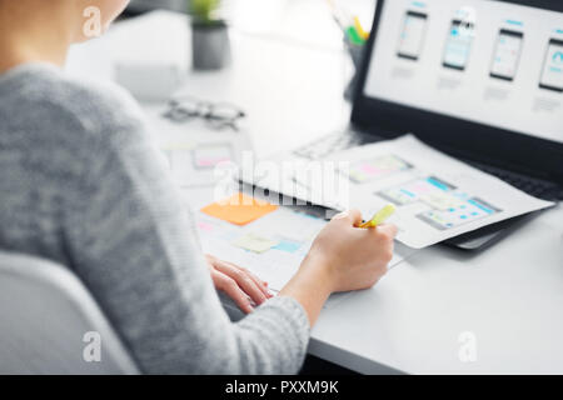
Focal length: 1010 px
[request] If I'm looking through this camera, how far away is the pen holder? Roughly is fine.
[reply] 1.6 m
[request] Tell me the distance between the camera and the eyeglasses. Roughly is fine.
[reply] 1.6 m
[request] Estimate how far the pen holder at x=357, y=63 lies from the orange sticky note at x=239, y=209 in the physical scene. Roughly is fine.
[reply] 0.4 m
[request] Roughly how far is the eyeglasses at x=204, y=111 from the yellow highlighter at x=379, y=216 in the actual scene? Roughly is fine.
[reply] 0.5 m
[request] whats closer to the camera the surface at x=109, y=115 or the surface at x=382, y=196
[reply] The surface at x=109, y=115
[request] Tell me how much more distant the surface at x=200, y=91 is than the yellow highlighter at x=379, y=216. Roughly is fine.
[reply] 0.5 m
